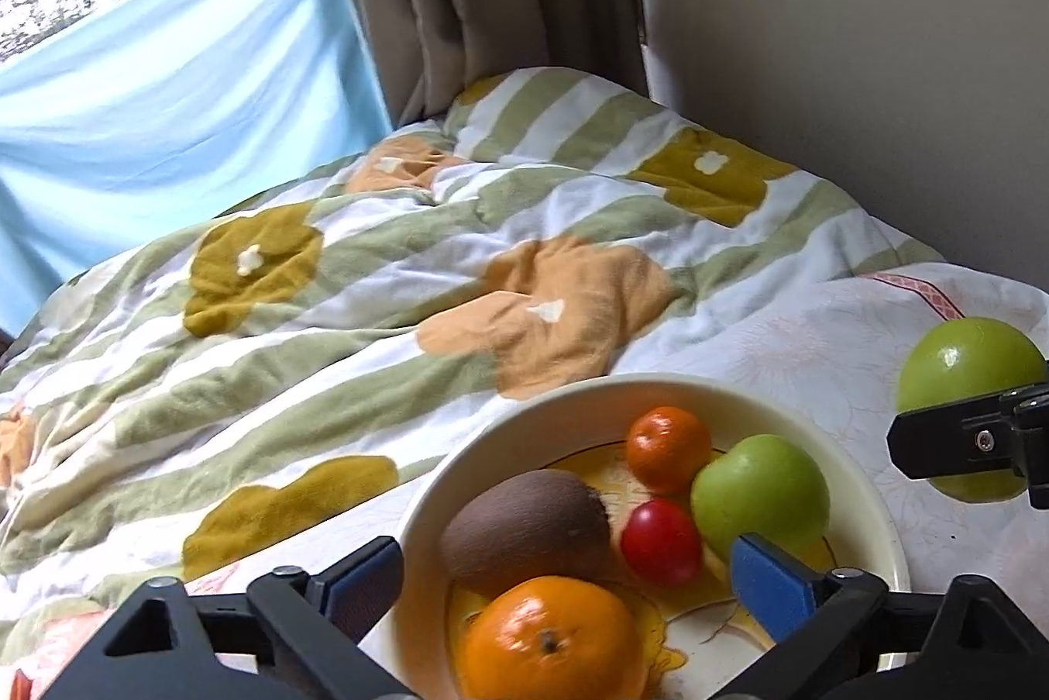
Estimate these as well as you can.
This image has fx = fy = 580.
Input: What's the minimum gripper opening that fits around the red tomato, in cm?
Output: Something like 3.0 cm.
Input: From the camera's point of view, is the pink patterned strip at [934, 298] or the kiwi farther away?
Output: I'd go with the pink patterned strip.
